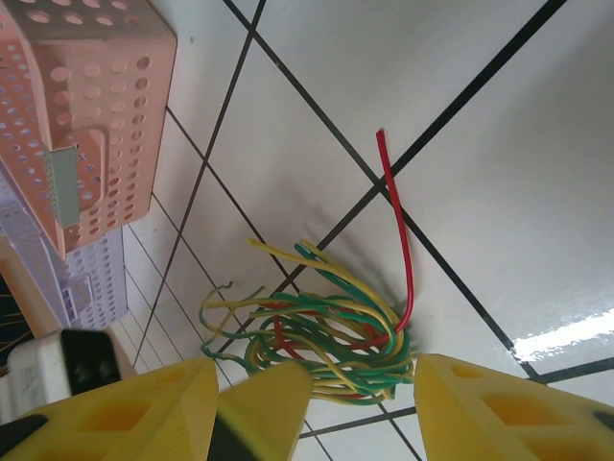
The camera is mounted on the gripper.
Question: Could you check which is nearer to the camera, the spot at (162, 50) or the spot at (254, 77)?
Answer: spot at (254, 77)

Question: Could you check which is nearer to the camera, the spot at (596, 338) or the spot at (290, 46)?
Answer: spot at (596, 338)

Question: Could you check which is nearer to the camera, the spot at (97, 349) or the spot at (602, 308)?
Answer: spot at (602, 308)

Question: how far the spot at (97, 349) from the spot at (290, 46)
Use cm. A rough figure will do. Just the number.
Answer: 17

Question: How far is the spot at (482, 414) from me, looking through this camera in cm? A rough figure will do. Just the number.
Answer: 6

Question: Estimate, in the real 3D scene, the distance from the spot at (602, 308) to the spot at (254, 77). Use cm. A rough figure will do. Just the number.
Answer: 18

